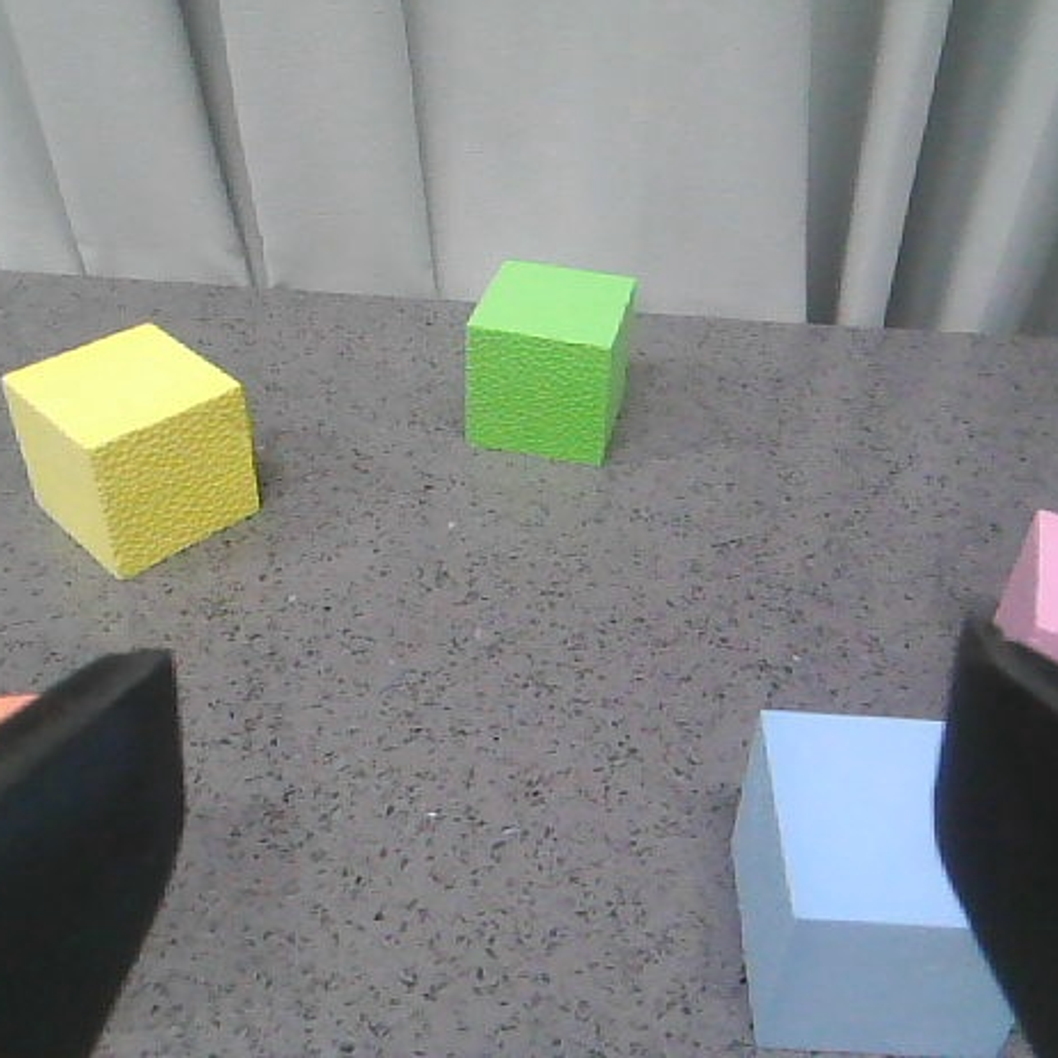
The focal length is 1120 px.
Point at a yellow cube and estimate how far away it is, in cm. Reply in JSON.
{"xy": [131, 427], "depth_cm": 38.7}
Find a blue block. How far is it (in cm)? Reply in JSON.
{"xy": [864, 960], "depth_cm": 26.3}
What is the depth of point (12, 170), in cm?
57.0
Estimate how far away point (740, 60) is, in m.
0.51
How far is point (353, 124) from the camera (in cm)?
53.1
